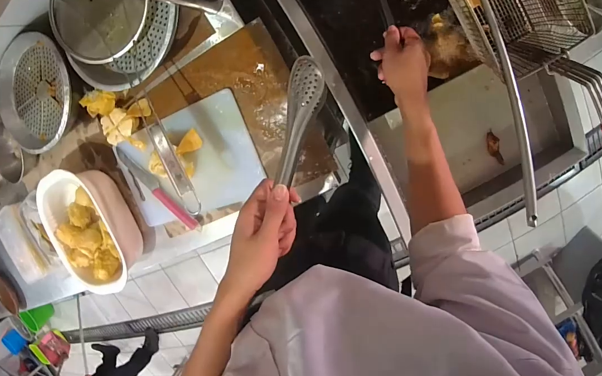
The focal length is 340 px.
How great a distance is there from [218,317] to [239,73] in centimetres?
37.8

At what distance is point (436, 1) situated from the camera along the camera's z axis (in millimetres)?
547

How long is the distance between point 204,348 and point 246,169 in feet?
1.017

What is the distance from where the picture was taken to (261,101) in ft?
1.791

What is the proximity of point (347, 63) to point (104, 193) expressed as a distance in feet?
1.763

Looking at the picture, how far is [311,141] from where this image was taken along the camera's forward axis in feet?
1.812

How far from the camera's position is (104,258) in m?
0.641

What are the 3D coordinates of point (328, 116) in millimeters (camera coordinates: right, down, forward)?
(75, -187, 888)

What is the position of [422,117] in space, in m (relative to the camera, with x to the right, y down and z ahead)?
(0.168, -0.092, 0.440)

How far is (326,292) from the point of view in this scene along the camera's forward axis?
35.5cm

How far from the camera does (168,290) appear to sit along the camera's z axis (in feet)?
6.088

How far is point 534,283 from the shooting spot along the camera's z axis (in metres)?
1.544

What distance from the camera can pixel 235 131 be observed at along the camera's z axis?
565mm

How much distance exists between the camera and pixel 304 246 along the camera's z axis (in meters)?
0.561

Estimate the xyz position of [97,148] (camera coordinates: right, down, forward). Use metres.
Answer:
(-0.433, -0.077, 0.636)

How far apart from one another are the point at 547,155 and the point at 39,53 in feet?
3.564

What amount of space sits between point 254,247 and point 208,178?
9.99 inches
